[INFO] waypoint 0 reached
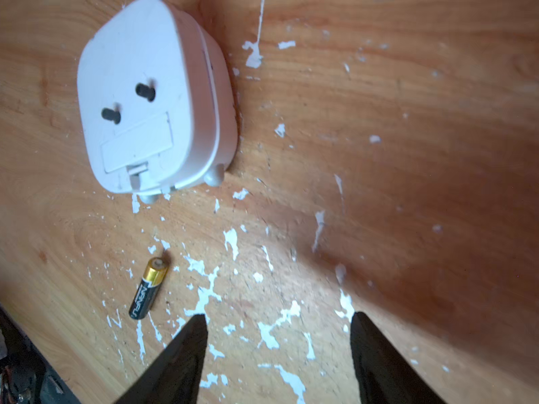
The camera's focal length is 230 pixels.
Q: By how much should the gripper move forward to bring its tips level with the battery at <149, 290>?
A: Approximately 2.4 inches.
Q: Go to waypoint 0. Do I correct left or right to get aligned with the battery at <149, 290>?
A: My answer: left.
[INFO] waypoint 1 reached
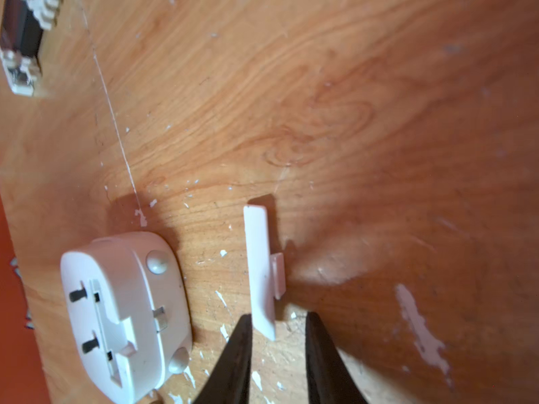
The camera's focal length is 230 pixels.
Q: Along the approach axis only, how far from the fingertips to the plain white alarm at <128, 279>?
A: About 1.2 inches.
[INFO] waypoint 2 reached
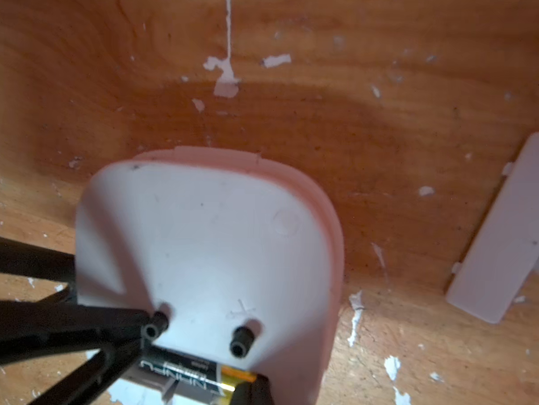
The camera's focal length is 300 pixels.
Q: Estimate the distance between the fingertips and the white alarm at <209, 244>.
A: Around 1.9 inches to the white alarm at <209, 244>.
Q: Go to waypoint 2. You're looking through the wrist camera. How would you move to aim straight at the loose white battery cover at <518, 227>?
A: 3.5 inches right and 1.7 inches up, roughly.
